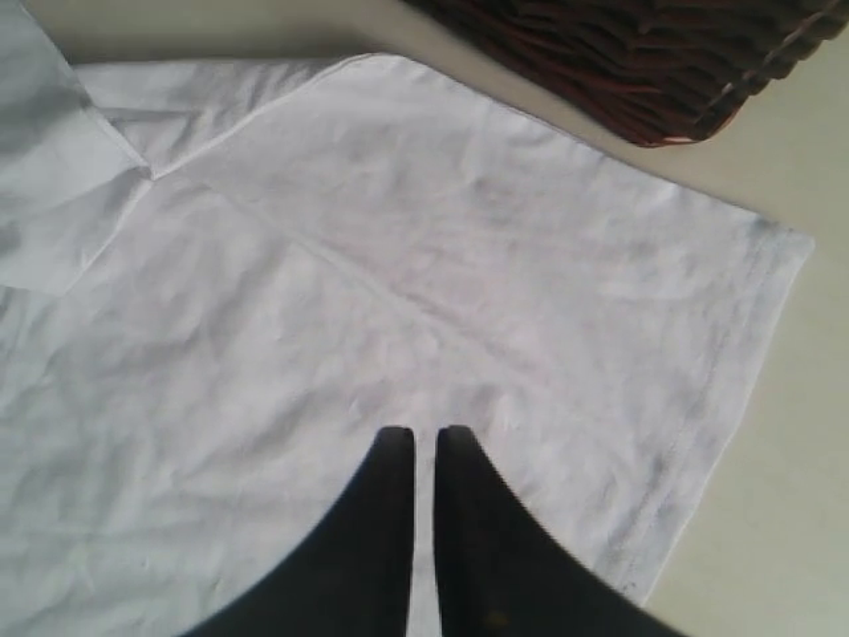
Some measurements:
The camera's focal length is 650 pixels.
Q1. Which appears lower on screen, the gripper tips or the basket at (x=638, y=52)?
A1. In the image, the gripper tips appear lower than the basket at (x=638, y=52).

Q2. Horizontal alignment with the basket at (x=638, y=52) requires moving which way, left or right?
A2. Confirmed: right.

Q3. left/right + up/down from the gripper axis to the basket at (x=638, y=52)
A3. Move the gripper 0.08 metres right and 0.07 metres up.

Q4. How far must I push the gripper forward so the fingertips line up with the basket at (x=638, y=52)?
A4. 0.16 metres forward.

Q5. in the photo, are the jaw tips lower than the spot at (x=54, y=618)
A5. No.

